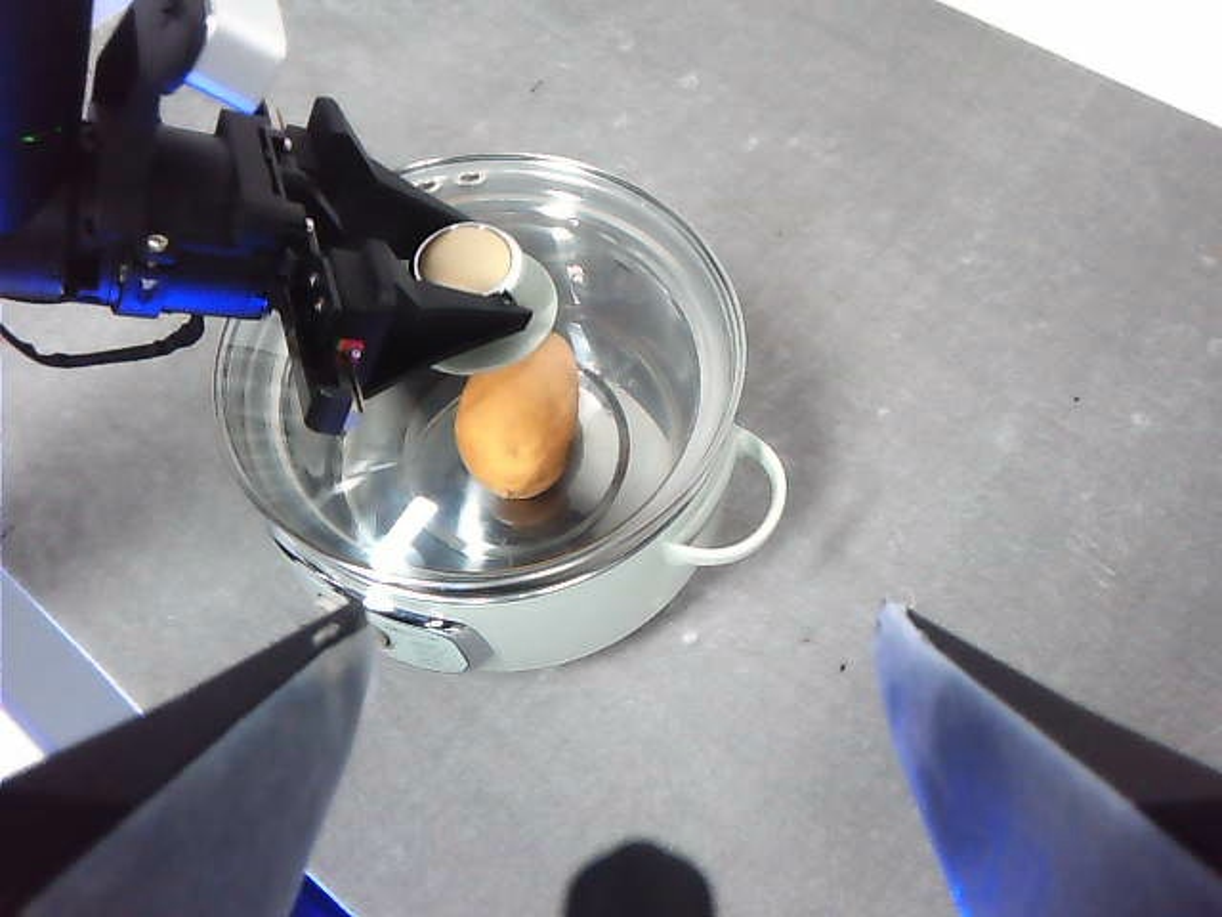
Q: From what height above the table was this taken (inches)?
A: 19.1 inches
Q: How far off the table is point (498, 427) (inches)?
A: 4.1 inches
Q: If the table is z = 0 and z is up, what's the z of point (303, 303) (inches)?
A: 8.4 inches
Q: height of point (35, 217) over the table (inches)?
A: 10.4 inches
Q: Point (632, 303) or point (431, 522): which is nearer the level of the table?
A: point (431, 522)
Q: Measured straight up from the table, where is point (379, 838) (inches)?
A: 0.0 inches
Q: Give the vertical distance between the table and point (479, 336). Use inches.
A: 7.1 inches
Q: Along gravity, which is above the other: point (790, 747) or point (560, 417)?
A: point (560, 417)
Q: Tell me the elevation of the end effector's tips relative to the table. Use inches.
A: 13.9 inches
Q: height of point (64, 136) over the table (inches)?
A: 11.2 inches
